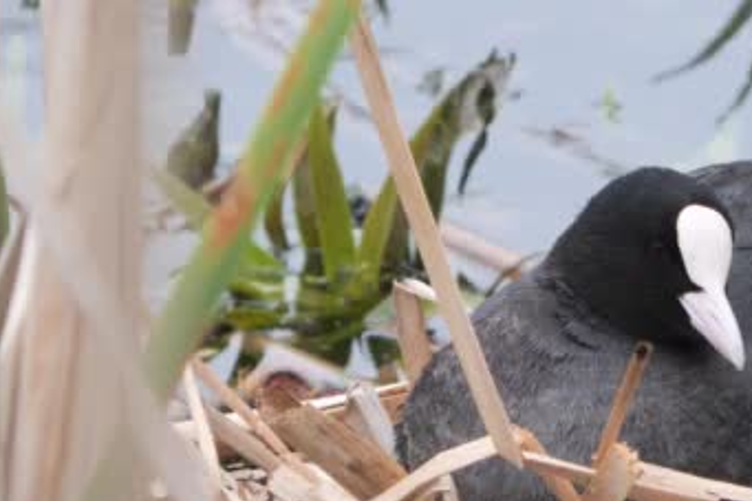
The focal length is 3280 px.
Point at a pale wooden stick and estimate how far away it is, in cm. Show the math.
Pixel: (431, 243)
Edges: (356, 27), (519, 464)
Size in pixels = √((519 - 356)² + (464 - 27)²) = 466 px
Physical size ≈ 22.0 cm
Depth = focal length × physical size / size in pixels = 3280 × 22.0 / 466 = 154.8 cm
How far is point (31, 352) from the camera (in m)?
1.26
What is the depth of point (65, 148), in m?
1.23
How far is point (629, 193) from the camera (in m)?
2.01
